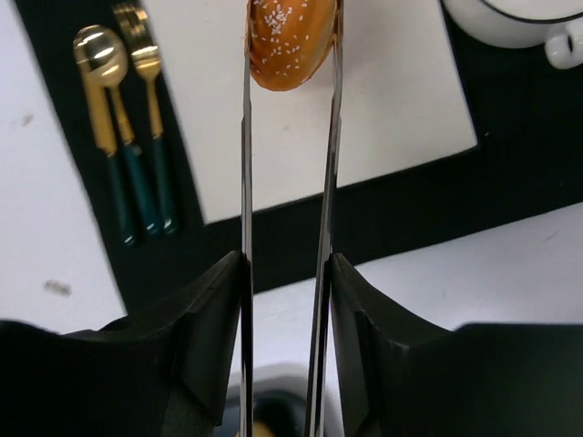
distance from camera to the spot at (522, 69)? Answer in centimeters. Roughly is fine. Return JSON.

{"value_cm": 25}

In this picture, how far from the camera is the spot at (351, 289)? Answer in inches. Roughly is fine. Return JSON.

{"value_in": 4}

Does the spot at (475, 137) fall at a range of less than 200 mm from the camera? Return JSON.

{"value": false}

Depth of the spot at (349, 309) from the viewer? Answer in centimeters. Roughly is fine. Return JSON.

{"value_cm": 9}

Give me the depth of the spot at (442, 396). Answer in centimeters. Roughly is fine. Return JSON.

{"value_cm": 4}

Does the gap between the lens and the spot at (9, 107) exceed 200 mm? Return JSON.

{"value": true}

